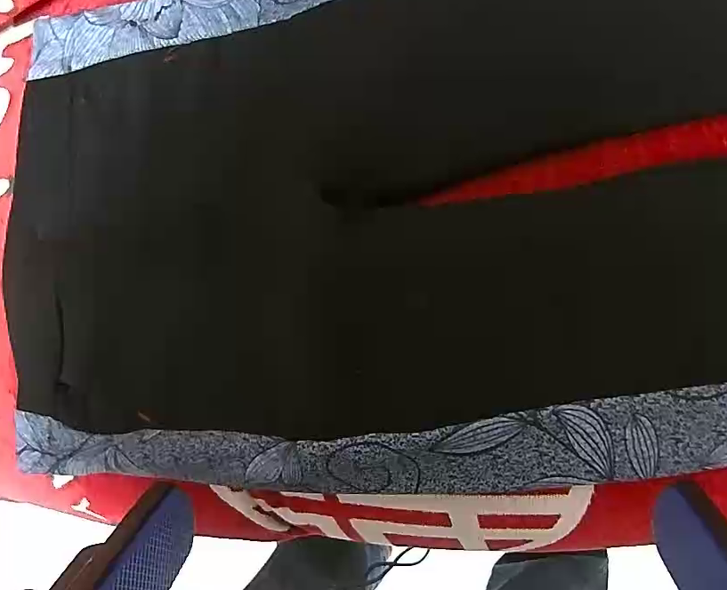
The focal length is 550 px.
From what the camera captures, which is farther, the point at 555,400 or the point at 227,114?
the point at 227,114

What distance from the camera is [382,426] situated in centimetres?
28.2

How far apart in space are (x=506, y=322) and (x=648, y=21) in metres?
0.197

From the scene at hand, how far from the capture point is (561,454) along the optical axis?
25.9cm

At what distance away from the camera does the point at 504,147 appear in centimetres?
28.0

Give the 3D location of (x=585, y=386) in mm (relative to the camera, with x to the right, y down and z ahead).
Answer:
(109, 44, 253)

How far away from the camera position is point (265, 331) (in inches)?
12.34

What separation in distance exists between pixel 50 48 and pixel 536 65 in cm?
37.0

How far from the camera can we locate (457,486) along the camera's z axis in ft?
0.931

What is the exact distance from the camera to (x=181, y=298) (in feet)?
1.113

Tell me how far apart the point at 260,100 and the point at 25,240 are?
0.215 metres

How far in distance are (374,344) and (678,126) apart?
206 millimetres

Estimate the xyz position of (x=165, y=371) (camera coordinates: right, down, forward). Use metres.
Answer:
(-0.128, 0.048, 0.336)

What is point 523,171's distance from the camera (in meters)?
0.282

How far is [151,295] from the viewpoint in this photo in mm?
347

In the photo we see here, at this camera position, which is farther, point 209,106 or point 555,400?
point 209,106

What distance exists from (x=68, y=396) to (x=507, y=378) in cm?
29.7

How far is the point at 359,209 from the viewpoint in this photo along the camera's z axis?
0.998 feet

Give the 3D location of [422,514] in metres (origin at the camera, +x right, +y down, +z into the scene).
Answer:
(0.034, 0.135, 0.317)

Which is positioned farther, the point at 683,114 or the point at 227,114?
the point at 227,114

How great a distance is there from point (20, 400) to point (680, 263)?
0.450 m
